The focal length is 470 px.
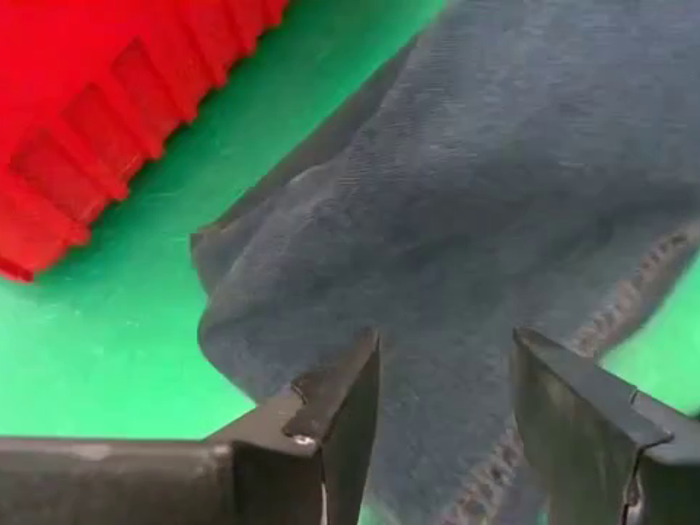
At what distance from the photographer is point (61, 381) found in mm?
248

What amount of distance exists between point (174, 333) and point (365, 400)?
0.191 meters

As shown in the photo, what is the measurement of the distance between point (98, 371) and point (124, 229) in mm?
83

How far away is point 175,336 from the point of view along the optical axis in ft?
0.821

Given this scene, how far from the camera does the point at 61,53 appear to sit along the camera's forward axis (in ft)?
0.697

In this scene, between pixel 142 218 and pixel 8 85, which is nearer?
pixel 8 85

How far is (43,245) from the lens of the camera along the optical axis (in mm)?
253

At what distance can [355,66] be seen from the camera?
12.57 inches

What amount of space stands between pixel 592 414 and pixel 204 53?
0.943 ft

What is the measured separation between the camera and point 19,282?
10.17 inches

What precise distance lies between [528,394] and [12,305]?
28.7cm

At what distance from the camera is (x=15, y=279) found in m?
0.255

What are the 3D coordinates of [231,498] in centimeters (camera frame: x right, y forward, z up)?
(-0.9, 3.7, -1.8)

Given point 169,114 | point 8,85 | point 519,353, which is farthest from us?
point 169,114

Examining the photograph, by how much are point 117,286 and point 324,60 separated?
0.643 ft

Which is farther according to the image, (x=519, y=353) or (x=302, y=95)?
(x=302, y=95)

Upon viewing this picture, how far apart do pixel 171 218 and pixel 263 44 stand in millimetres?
147

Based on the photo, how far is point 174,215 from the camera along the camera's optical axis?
0.935ft

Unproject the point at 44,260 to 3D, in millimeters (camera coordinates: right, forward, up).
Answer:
(-159, 259, 1)

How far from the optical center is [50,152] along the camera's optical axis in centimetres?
23.0

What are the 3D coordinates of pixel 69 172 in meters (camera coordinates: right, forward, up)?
(-0.138, 0.244, 0.044)

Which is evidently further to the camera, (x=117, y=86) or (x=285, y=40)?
(x=285, y=40)

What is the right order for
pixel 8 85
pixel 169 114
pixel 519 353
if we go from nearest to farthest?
pixel 519 353
pixel 8 85
pixel 169 114
